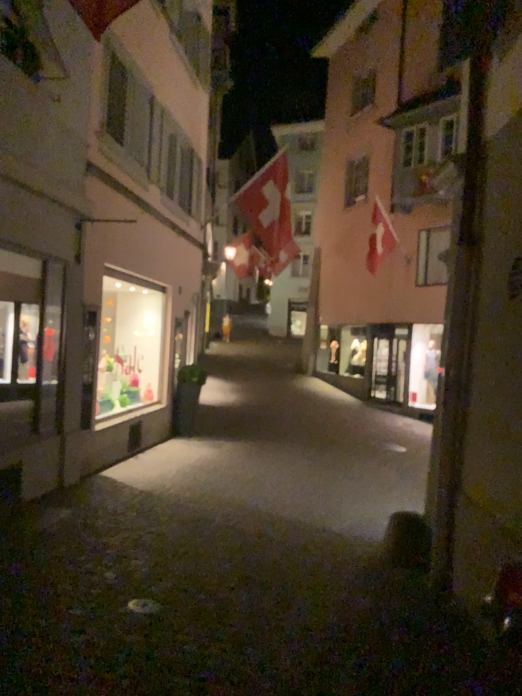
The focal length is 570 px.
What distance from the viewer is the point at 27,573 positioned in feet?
12.5

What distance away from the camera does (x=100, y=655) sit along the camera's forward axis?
9.49 ft

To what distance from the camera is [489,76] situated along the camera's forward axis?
4.19 metres

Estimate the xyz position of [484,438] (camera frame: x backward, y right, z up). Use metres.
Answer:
(-3.97, 1.56, -0.68)

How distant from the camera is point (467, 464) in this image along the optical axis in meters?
3.98

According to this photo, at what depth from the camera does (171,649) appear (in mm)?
3039

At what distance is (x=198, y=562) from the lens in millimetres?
4430

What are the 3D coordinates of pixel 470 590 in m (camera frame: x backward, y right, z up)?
(-3.55, 1.31, -1.56)

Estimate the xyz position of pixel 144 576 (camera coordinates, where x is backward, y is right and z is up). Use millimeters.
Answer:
(-4008, -815, -1661)

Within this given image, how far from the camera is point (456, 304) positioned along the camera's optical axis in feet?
14.5

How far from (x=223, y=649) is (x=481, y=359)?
2.61 metres

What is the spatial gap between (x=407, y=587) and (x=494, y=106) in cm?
356

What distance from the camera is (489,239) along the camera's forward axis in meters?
4.20

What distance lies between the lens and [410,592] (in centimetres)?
402
